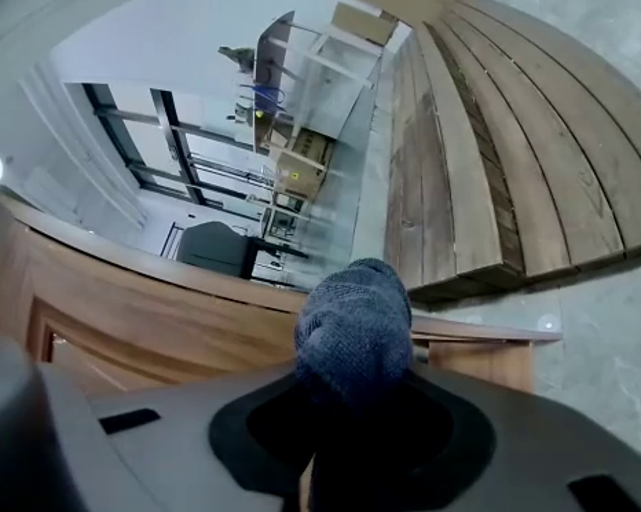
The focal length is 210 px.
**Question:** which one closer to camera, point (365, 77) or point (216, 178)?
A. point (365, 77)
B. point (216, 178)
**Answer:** A. point (365, 77)

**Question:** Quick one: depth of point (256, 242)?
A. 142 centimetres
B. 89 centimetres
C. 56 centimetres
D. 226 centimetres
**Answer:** A. 142 centimetres

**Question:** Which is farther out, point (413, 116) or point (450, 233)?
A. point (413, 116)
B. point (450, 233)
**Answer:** A. point (413, 116)

